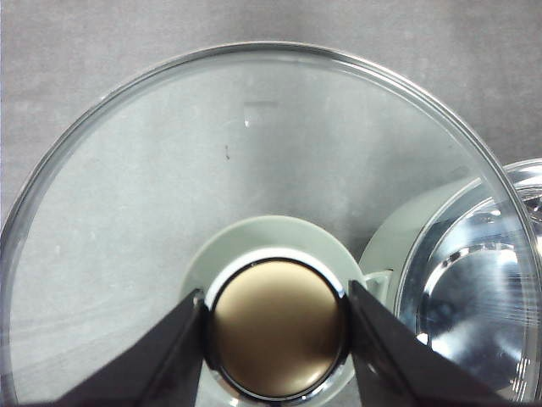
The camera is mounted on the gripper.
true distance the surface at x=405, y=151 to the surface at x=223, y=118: 7.7 in
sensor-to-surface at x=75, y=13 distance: 16.9 in
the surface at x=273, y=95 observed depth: 16.2 in
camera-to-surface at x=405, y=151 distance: 16.1 in
